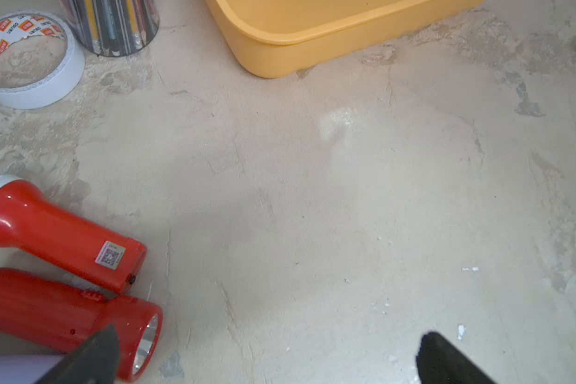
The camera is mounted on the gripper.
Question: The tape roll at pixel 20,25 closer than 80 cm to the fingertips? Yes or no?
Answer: yes

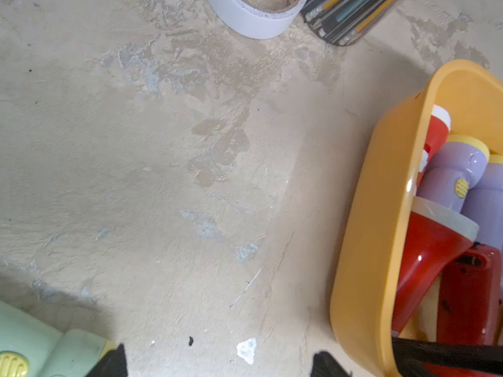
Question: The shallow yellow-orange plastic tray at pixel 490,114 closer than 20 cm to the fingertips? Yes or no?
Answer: no

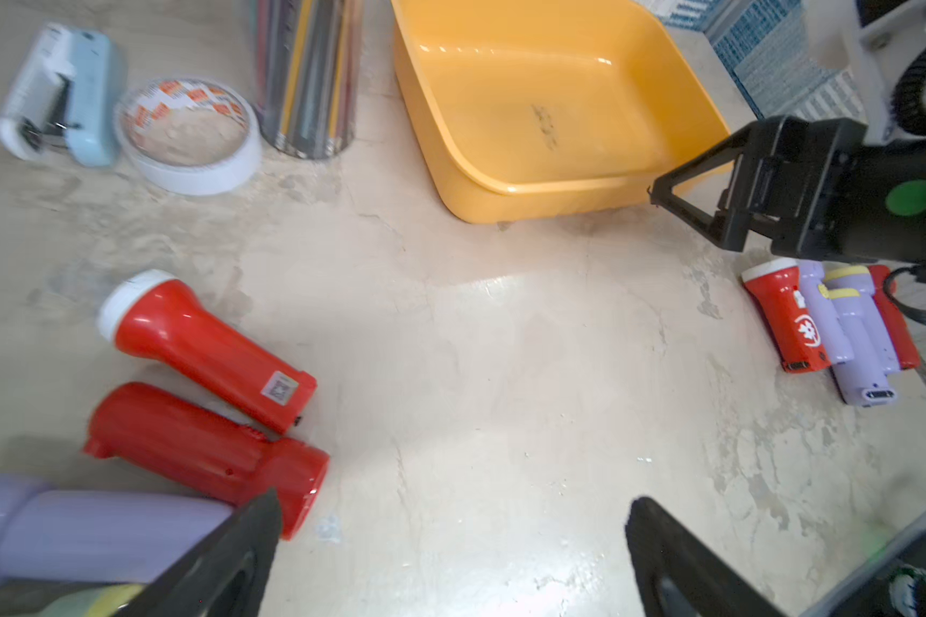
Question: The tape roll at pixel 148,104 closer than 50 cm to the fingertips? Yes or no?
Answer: yes

